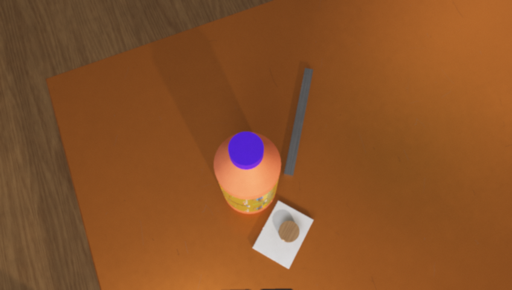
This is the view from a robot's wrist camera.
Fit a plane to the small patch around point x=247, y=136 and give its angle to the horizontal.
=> ~0°.
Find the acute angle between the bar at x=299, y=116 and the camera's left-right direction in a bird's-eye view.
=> ~78°.
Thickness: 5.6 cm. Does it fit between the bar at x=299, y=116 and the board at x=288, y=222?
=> No.
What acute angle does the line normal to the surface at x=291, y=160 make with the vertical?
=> ~0°.
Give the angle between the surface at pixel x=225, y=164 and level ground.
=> ~57°.
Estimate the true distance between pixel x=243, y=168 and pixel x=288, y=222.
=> ~12.7 cm.
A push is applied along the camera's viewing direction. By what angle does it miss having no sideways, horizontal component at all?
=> ~19°.
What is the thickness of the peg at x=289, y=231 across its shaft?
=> ~2.3 cm.
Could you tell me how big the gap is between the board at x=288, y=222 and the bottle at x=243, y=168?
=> ~0.6 cm.
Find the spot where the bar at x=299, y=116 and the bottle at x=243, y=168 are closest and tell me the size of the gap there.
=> ~1.2 cm.
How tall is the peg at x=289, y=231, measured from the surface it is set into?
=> ~1.0 cm.
